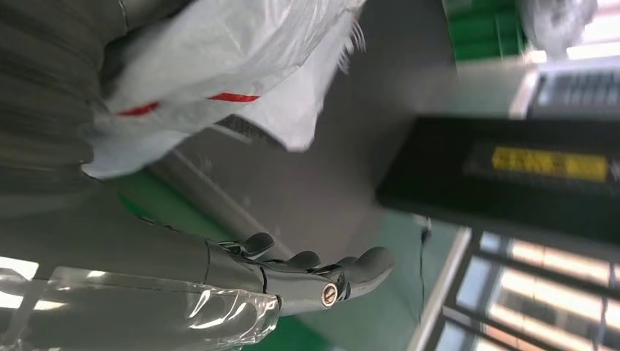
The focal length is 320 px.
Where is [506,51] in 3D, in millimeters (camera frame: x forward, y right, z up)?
(510, 323, 210)

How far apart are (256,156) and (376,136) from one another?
182 millimetres

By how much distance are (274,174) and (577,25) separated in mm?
460

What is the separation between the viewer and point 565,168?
12.07 inches

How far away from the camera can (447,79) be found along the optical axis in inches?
20.46

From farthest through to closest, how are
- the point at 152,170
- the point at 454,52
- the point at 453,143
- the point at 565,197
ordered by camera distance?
the point at 454,52 > the point at 453,143 > the point at 565,197 > the point at 152,170

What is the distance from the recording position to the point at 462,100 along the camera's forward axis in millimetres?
580

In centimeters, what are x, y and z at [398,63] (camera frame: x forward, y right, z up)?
(40.4, 11.6, 15.0)

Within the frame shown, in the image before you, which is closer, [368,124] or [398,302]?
[368,124]

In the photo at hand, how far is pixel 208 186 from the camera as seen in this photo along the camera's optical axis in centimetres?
24.1

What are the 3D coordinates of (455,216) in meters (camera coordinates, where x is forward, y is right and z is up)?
(0.344, 0.161, -0.041)

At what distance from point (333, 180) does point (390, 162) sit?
11.7 centimetres

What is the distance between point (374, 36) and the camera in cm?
35.9

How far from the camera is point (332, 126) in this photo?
33.0 cm

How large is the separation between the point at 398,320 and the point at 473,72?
498mm

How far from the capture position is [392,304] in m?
0.55

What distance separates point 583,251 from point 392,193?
0.19 meters

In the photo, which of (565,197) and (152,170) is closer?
(152,170)

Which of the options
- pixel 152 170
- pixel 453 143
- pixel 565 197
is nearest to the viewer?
pixel 152 170

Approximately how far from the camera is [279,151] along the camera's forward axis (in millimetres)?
285

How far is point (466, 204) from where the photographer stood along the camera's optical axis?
1.101ft

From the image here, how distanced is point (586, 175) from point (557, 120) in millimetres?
78
